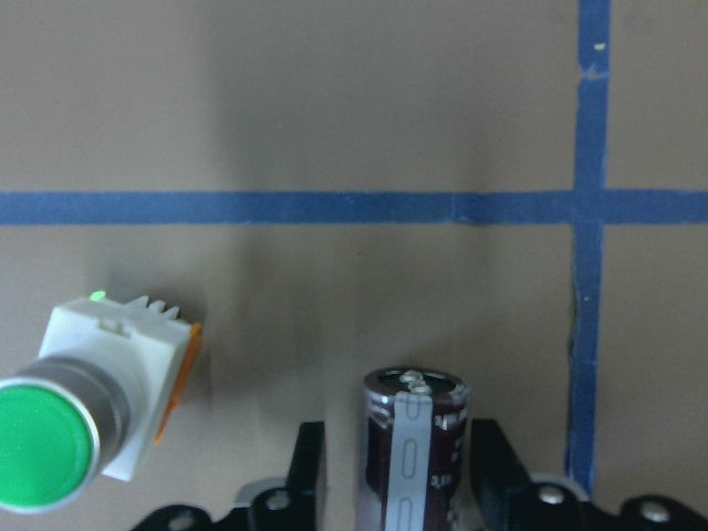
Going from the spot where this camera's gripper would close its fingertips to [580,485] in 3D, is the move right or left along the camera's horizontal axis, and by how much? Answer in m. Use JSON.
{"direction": "right", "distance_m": 0.060}

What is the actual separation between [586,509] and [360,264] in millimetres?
86

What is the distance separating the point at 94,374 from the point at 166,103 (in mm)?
83

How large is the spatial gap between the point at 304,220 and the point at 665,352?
12.3 centimetres

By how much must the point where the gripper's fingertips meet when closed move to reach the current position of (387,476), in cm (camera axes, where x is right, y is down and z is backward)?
(-0.4, -0.3, 2.6)

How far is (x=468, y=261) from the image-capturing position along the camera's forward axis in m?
0.16

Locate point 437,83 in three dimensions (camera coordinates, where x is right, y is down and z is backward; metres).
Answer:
(0.024, -0.054, -0.154)

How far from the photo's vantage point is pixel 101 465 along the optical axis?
10.1cm

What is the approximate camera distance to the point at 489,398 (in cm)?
16.3

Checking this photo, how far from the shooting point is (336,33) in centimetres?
15.1

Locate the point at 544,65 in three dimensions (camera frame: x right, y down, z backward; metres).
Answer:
(0.056, -0.060, -0.155)

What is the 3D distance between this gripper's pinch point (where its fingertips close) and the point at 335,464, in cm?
2.0

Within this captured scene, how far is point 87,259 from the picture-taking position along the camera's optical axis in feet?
0.50

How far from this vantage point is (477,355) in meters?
0.16

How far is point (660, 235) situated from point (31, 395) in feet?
0.57

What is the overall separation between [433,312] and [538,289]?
0.111 feet

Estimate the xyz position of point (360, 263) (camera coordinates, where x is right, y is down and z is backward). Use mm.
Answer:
(0, 0, -157)

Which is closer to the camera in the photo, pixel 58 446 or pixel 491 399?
pixel 58 446

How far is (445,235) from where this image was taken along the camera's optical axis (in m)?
0.16

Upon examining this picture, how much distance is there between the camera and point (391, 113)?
154 millimetres

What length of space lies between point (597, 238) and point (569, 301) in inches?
0.85

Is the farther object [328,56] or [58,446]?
[328,56]

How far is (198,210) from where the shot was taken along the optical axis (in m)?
0.15

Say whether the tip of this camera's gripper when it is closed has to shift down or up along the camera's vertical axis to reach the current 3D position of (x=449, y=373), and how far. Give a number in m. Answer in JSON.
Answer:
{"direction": "up", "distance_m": 0.024}
